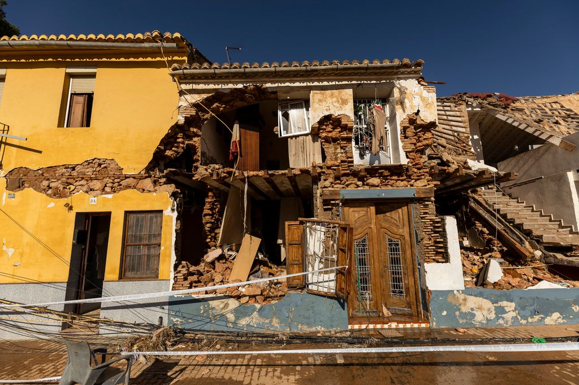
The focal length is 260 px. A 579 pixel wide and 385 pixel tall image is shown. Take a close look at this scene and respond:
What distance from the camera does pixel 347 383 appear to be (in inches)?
172

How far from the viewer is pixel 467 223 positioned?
10242 mm

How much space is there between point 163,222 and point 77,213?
240cm

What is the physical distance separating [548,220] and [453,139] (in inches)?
175

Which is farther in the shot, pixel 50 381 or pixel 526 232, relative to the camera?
pixel 526 232

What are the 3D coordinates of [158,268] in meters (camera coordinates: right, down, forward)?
(-3.55, 2.07, 6.96)

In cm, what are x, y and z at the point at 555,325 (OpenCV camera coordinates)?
(659, 330, 639)

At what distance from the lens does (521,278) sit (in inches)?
290

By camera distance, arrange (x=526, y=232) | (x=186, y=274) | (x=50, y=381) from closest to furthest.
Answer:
(x=50, y=381), (x=186, y=274), (x=526, y=232)

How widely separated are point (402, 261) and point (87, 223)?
9.02m

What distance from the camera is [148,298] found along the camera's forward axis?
6.64 meters

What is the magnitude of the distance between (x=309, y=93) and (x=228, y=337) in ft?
23.6

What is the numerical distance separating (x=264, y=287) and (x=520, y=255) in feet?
27.4

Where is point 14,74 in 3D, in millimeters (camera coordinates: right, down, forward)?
(-8459, -3643, 7930)

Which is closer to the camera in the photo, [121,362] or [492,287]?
[121,362]

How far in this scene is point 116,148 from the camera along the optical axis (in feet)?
24.6

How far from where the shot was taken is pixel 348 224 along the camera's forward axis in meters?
6.29

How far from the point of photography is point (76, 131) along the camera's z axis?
299 inches

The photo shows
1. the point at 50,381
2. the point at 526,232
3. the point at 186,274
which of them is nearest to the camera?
the point at 50,381

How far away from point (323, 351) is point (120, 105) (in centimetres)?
848

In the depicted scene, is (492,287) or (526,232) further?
(526,232)

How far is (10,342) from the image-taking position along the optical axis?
254 inches

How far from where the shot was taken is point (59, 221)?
7047mm
